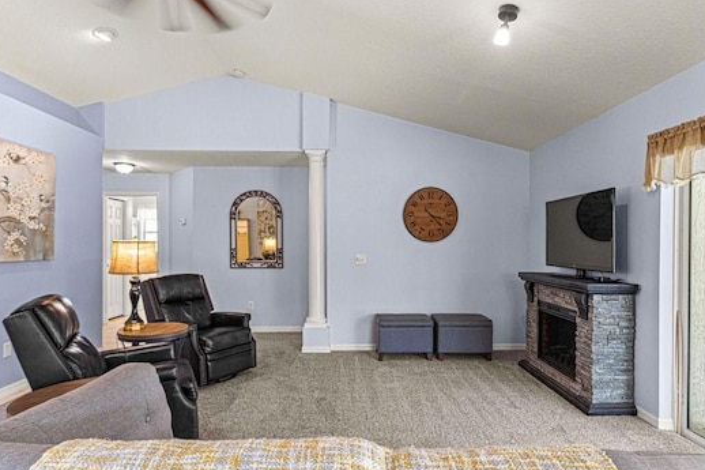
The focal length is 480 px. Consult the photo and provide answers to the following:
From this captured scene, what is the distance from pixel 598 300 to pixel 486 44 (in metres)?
1.96

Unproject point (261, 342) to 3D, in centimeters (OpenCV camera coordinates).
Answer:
(-111, 132, 587)

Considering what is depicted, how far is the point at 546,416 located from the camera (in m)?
3.36

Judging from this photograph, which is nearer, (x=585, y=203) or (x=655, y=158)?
(x=655, y=158)

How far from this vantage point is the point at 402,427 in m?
3.14

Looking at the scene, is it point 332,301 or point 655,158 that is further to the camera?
point 332,301

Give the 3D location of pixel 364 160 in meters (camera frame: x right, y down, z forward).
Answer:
(0.14, -0.86, 5.49)

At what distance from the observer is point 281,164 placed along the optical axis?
6.31m

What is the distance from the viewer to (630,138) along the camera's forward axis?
11.4ft

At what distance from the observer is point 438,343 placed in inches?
195

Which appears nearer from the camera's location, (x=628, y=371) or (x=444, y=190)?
(x=628, y=371)

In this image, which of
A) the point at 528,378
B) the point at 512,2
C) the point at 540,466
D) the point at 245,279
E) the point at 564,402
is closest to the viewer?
the point at 540,466

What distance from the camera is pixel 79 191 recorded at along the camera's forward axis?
4.92 m

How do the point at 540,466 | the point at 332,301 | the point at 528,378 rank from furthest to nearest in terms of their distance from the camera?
the point at 332,301
the point at 528,378
the point at 540,466

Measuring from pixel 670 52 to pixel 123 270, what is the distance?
3808 millimetres

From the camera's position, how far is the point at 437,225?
18.1ft

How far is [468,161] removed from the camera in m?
5.56

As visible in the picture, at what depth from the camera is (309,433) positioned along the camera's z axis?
3.04 m

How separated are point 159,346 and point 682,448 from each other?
129 inches

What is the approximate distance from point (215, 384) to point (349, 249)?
2.10m

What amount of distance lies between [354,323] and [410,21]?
3.38m

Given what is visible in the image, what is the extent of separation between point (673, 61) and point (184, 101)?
4586 millimetres

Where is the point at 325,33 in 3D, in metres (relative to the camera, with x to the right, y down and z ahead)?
(-0.20, -1.51, 3.61)
